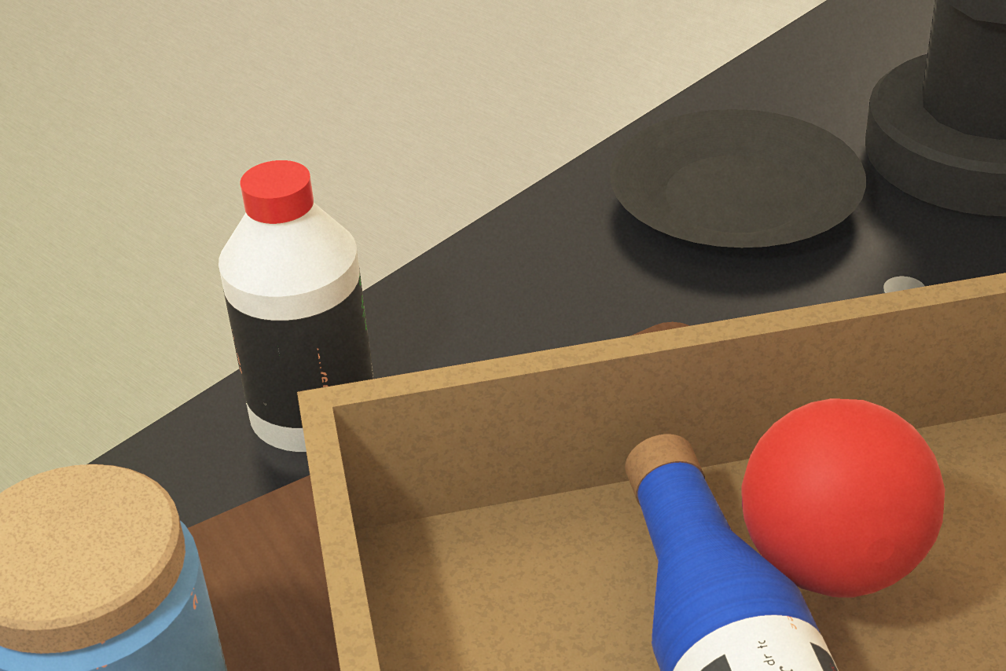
How far away does the bottle at (291, 300) sit from the point where this was shot in meters?
=> 0.663
How far away does the plate at (738, 178) sit from the point where this was shot in meters?
=> 0.873
How far away does pixel (534, 15) sit from the point where this was shot in meters?
=> 2.808
